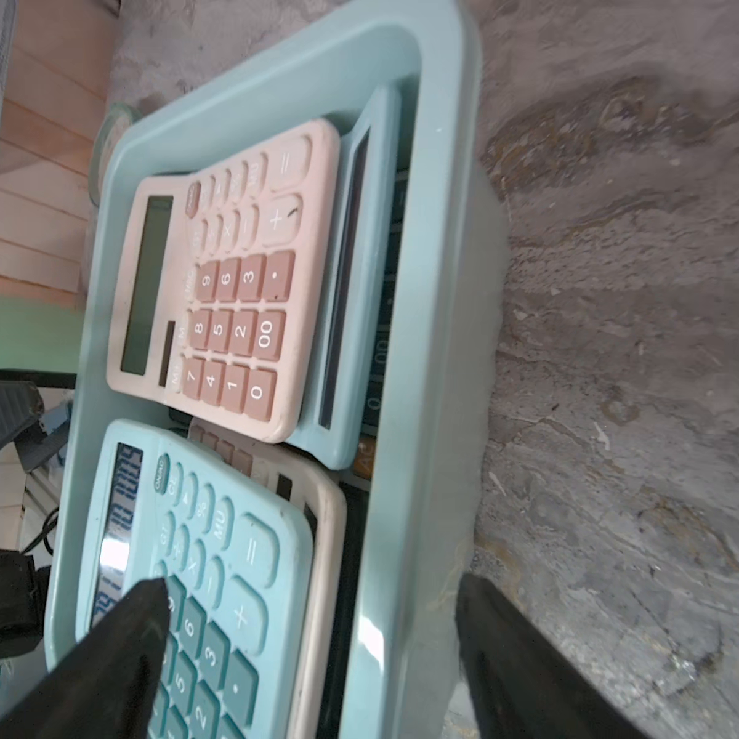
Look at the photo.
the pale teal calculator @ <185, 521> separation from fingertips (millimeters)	86
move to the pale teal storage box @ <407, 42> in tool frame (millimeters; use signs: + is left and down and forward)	[-26, -113, 88]
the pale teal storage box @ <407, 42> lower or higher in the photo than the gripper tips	higher
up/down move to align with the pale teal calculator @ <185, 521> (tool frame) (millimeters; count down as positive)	37
